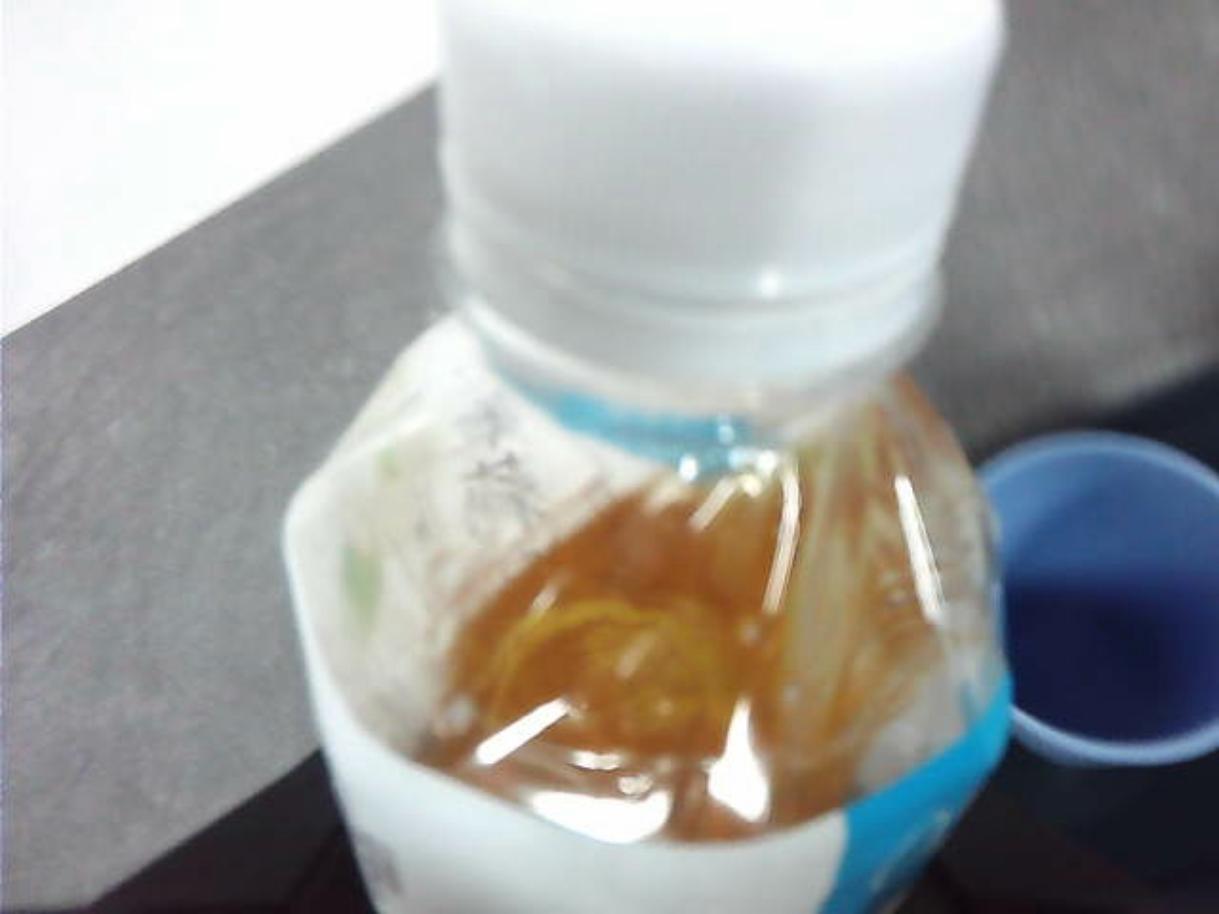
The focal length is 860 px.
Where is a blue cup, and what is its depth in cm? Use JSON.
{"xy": [1107, 515], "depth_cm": 25.2}
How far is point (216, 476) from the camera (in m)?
0.52
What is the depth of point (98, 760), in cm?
46.3
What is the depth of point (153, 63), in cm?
52.8
